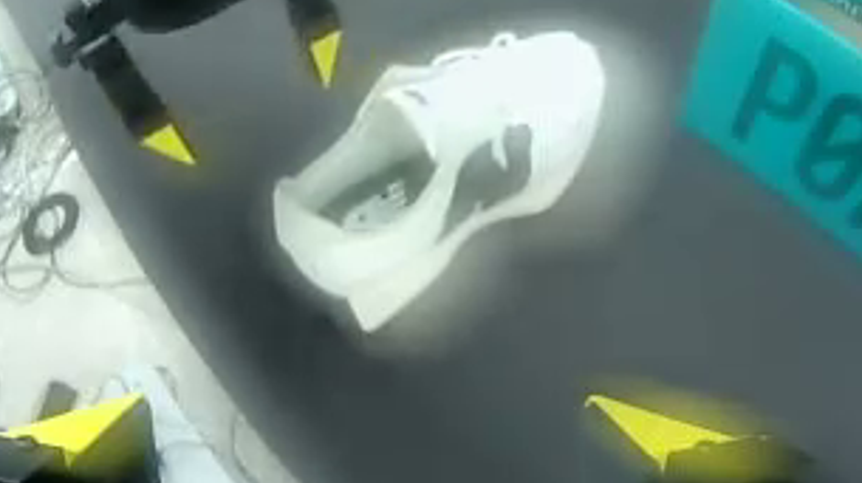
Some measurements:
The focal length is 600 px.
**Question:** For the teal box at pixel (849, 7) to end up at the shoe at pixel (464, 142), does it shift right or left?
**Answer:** left

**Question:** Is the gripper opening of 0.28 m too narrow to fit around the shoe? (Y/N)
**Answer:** N

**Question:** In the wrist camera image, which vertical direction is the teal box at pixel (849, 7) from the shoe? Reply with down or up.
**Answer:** up

